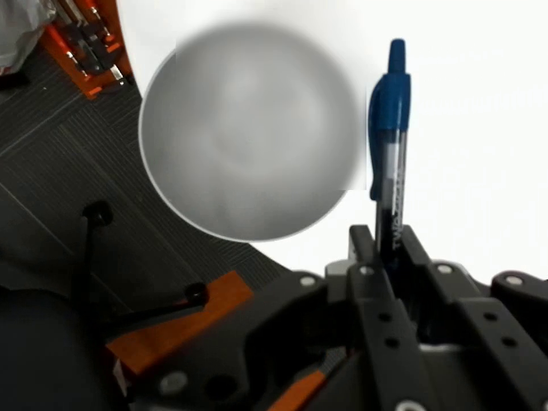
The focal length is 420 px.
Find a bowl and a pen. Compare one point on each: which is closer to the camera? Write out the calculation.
Bowl: at (248, 131), depth ≈ 38.5 cm
Pen: at (391, 108), depth ≈ 14.2 cm
Comparison: 14.2 < 38.5
Closer to the camera: pen
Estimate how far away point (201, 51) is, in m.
0.316
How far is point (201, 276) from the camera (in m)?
1.258
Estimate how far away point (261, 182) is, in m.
0.393
